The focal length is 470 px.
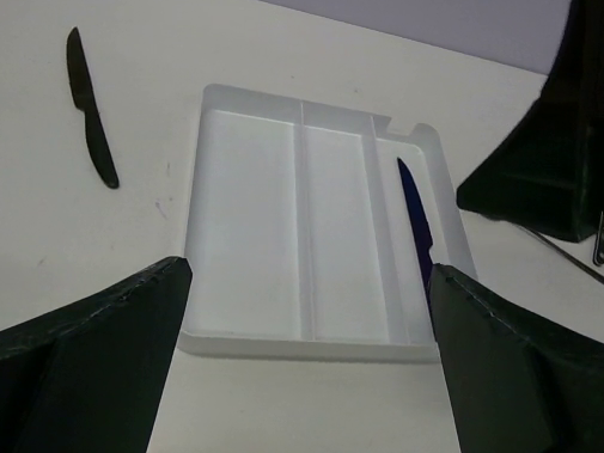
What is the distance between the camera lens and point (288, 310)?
396 mm

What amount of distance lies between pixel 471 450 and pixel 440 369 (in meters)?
0.318

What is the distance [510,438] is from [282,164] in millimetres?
413

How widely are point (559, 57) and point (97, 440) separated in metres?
0.210

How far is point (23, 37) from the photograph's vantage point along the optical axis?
1.582 feet

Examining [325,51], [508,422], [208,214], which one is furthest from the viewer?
[325,51]

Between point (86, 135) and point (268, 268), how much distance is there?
0.676 feet

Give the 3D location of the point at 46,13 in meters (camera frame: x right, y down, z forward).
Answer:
(-0.273, -0.228, 0.509)

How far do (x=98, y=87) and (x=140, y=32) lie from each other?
10.3 centimetres

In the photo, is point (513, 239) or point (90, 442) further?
point (513, 239)

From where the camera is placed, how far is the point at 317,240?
0.440 metres

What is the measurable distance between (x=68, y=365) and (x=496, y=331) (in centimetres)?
8.0

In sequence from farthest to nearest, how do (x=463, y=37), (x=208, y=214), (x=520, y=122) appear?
(x=463, y=37)
(x=208, y=214)
(x=520, y=122)

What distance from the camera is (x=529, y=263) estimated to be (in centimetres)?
50.0

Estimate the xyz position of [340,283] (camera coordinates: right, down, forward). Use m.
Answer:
(0.035, 0.051, 0.422)

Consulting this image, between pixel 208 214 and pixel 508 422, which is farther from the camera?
pixel 208 214

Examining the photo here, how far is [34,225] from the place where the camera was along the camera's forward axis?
0.378m

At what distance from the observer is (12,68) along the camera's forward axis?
0.457 meters

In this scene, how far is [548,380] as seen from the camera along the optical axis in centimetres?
6.9

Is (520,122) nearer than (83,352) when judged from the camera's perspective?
No

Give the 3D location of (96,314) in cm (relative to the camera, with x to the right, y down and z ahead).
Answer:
(-4.2, 1.8, 9.9)

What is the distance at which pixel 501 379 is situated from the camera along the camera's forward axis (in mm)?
87

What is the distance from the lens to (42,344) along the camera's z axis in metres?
0.082
